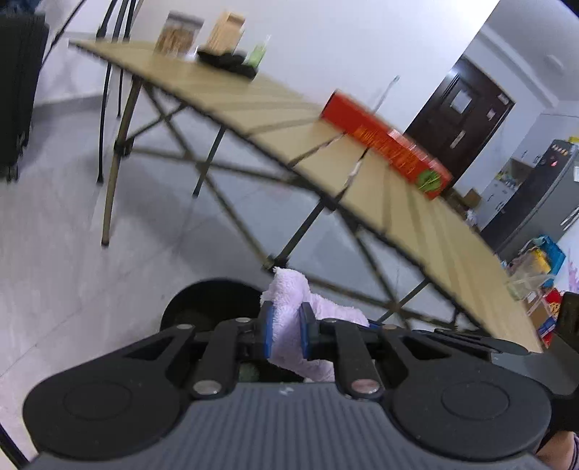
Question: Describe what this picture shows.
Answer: A black gripper is in the foreground above a pale floor, with a round dark container below it and long wooden-topped folding tables behind.

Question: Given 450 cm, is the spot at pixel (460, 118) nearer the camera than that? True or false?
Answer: true

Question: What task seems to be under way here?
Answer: Dropping something into a bin

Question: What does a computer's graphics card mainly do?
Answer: It processes and produces the images shown on the screen.

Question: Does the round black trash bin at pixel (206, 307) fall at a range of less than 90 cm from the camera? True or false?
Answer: true

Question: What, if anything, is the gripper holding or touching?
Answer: It is holding a crumpled, pale pinkish-lilac piece of soft material.

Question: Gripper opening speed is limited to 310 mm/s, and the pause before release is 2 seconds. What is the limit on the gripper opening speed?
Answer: 310 mm/s

